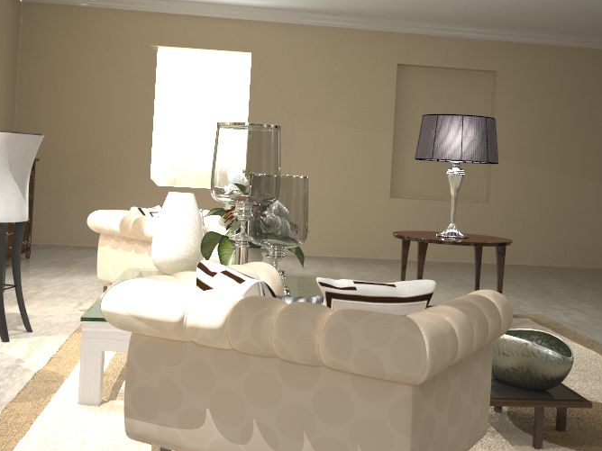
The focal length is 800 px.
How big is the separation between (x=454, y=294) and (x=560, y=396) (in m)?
3.22

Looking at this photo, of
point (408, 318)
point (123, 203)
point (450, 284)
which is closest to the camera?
point (408, 318)

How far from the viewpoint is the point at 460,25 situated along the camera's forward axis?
307 inches

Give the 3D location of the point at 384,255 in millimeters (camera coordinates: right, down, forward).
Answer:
(828, 292, 7929)

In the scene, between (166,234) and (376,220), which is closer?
(166,234)

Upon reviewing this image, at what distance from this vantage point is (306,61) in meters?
7.71

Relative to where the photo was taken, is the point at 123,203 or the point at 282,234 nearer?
the point at 282,234

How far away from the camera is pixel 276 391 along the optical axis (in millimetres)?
1783

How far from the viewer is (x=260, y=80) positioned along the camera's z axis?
7678 millimetres

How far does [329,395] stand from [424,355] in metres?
0.27

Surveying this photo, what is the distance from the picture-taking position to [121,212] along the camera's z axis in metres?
4.36

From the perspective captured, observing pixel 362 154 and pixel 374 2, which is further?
pixel 362 154

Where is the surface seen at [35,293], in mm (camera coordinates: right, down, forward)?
(-1600, 409, 4906)

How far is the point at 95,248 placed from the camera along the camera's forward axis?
7.46m

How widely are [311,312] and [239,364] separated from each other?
24 cm

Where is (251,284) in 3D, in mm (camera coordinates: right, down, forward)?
(-113, 134, 1857)

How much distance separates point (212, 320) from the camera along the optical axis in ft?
5.91

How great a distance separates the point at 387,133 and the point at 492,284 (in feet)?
6.78

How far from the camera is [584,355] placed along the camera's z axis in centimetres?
390

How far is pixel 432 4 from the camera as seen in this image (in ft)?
22.7

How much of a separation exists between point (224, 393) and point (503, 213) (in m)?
6.57

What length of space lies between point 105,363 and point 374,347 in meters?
1.96

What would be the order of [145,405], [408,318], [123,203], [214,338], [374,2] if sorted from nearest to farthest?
[408,318] → [214,338] → [145,405] → [374,2] → [123,203]
